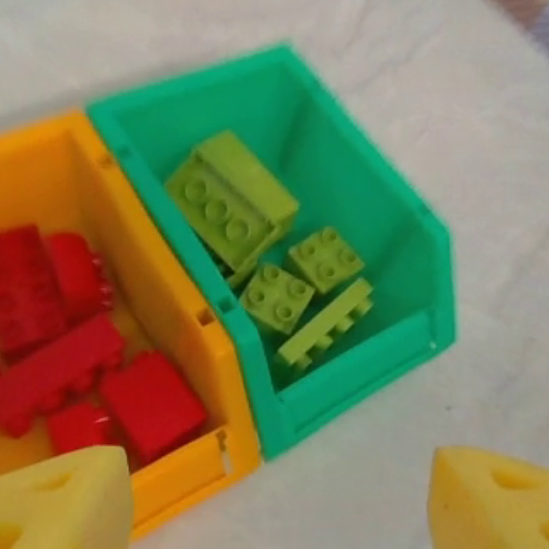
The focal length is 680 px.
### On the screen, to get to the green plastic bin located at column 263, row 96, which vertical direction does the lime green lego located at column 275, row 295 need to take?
up

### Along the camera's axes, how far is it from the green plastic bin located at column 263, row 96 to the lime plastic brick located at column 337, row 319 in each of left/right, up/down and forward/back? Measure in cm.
right: 3.7 cm / down: 11.8 cm / back: 3.6 cm

